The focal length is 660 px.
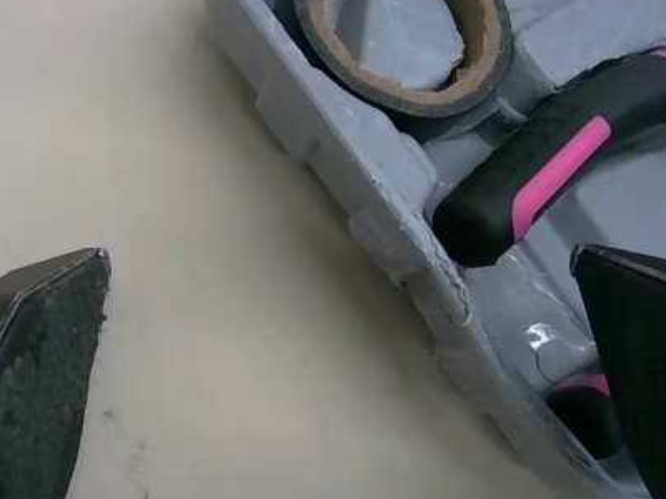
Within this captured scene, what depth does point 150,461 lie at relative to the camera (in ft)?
0.304

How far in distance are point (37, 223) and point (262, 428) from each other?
0.046m

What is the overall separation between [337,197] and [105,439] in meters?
0.049

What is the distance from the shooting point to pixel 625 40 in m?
0.123

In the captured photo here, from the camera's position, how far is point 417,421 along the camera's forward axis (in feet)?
0.344

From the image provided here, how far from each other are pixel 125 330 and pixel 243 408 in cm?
2.1

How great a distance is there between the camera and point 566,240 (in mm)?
121

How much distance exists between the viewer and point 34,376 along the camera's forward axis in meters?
0.071

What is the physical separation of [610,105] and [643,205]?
0.95 inches

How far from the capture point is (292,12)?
0.330 feet

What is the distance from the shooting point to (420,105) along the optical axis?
0.103m

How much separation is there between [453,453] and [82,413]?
5.7cm

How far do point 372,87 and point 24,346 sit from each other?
6.1cm

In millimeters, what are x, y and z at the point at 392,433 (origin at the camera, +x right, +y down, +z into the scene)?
(9, 29, 104)

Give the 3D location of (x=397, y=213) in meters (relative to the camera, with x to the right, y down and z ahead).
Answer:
(0.009, -0.005, 0.092)

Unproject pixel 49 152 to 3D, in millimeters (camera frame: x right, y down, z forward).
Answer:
(-45, -15, 101)

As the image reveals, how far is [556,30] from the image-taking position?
0.118 m

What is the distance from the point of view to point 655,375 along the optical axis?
3.10 inches
